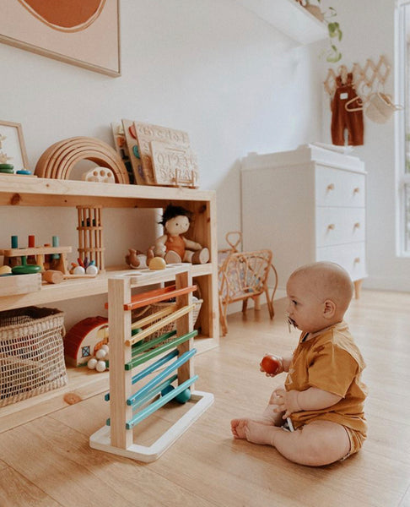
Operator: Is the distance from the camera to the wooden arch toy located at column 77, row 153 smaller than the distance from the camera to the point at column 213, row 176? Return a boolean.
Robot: true
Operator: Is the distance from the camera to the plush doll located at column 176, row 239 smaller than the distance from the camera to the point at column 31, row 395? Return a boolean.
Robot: false
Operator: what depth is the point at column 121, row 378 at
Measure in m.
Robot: 1.793
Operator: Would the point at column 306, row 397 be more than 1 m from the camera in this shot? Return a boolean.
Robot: true
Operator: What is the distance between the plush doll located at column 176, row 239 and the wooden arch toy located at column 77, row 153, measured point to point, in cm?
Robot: 56.3
